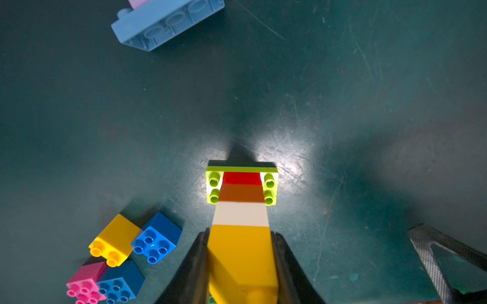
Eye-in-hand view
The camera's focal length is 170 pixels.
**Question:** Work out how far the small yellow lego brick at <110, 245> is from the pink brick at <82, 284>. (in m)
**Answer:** 0.080m

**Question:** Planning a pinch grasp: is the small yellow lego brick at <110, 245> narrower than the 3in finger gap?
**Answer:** yes

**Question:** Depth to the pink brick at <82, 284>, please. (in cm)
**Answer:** 17.9cm

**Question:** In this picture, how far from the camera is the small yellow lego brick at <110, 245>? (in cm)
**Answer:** 15.1cm

